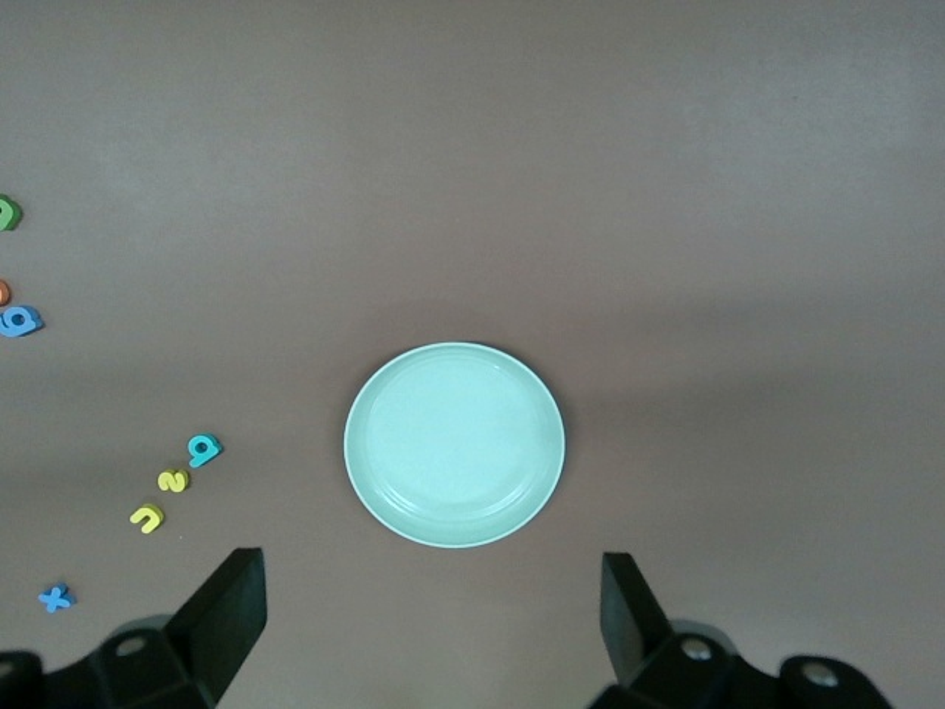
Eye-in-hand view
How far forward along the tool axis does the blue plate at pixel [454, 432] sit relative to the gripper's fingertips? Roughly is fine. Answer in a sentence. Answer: Moving straight along its axis, the tool tip reaches the level of the blue plate at pixel [454, 432] after 0.36 metres.
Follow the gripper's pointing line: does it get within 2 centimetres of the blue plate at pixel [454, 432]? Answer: No
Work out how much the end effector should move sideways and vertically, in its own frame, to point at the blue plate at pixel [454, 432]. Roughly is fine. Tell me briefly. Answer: The gripper should go 0.01 metres left and 0.05 metres down.
